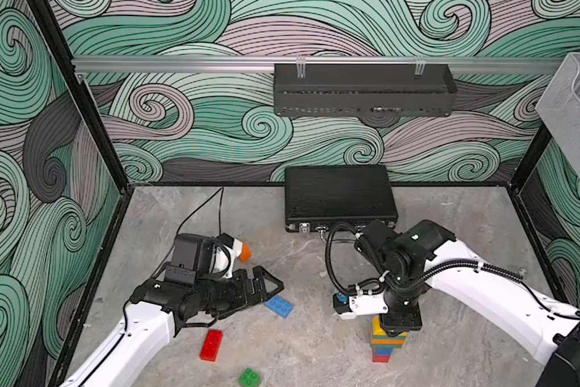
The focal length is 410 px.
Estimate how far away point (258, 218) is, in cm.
115.5
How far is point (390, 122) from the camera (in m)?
1.130
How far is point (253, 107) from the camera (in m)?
1.091
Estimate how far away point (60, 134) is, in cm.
97.5
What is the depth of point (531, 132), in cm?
113.9
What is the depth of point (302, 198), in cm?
112.4
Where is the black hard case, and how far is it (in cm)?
(314, 198), 113.4 cm
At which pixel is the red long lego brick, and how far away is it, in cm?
(213, 338), 90.9 cm
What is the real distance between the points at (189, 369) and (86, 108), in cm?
69.6
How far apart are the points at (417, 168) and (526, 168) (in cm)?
30.9
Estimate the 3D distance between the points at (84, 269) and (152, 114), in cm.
44.2
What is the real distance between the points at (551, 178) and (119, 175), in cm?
121.6
